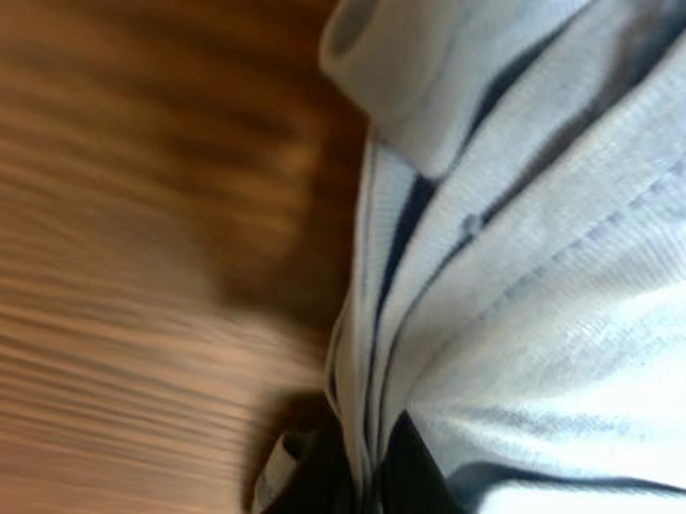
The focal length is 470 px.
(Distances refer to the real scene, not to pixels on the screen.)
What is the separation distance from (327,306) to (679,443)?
0.084 metres

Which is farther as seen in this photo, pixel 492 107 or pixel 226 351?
pixel 226 351

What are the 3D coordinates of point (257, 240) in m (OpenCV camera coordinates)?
(-0.014, -0.003, 0.079)

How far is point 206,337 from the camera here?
0.089m

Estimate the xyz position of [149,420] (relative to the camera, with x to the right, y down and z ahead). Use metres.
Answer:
(-0.041, 0.034, 0.100)

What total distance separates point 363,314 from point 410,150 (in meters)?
0.028

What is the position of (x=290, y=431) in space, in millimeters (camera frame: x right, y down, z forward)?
(-11, 38, 101)

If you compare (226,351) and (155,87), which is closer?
(155,87)

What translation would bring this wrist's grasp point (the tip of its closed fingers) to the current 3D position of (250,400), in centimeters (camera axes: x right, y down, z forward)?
(-2.4, -0.4, 0.2)

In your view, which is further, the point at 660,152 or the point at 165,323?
the point at 165,323

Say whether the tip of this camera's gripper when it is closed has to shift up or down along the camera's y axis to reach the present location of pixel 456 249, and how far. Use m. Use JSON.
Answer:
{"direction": "up", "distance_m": 0.035}

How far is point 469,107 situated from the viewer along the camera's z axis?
0.209 ft

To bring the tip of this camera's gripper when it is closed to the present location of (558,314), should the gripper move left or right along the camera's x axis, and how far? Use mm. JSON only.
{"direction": "right", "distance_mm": 32}

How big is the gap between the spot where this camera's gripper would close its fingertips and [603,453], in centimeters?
5.3

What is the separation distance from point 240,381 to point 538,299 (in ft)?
0.194

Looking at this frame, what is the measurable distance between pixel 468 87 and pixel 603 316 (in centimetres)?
4.6

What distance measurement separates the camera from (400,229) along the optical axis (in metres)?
0.072

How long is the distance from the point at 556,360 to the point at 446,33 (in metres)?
0.059

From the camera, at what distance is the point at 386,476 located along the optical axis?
0.212 feet

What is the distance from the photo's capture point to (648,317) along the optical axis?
0.078 meters

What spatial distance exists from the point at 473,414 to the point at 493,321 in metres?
0.023

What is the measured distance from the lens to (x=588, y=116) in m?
0.064

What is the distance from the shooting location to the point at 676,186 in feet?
0.220

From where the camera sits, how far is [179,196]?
2.94 inches

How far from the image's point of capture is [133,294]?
0.084 meters
